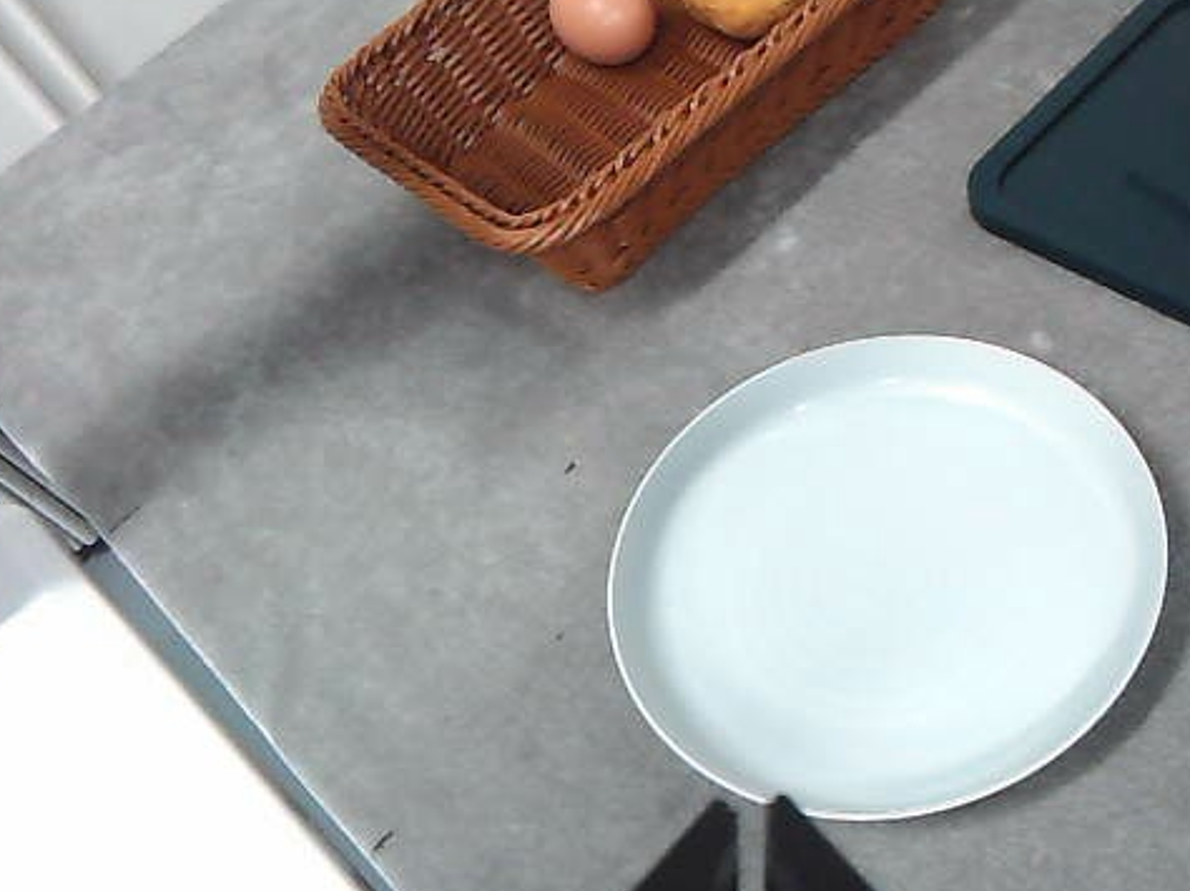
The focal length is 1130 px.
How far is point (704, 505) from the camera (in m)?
0.419
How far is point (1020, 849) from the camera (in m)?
0.333
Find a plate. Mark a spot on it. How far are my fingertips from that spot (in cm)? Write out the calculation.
Where the fingertips would meet: at (754, 835), depth ≈ 12.3 cm
Plate: at (889, 565), depth ≈ 38.8 cm
Ahead = object depth - fingertip depth = 38.8 - 12.3 = 26.5 cm
Right of the fingertips ≈ 4.9 cm
Down from the fingertips ≈ -2.9 cm
Straight-line distance = √(ahead² + right² + down²) = √(26.5² + 4.9² + (-2.9)²) = 27.1 cm
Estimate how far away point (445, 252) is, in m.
0.546
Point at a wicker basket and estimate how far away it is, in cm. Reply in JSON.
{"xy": [478, 96], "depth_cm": 56.9}
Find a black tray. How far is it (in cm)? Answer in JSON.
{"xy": [1113, 179], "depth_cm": 44.9}
